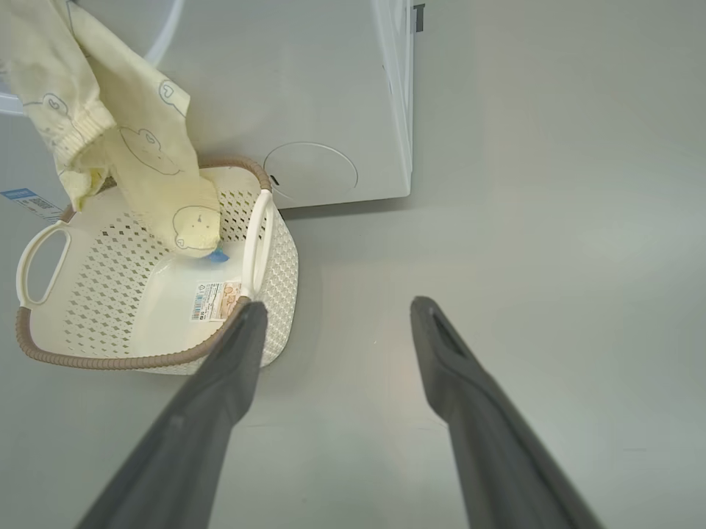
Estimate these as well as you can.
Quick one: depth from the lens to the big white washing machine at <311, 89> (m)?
Approx. 0.310 meters.
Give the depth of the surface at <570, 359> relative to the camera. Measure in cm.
Approx. 35.0 centimeters.
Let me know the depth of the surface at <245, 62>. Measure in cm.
Approx. 29.0 centimeters.
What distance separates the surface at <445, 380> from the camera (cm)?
Approx. 8.2 centimeters.
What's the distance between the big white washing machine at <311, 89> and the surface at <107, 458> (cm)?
Approx. 48.2 centimeters.
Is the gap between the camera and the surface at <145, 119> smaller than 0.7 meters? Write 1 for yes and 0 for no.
1
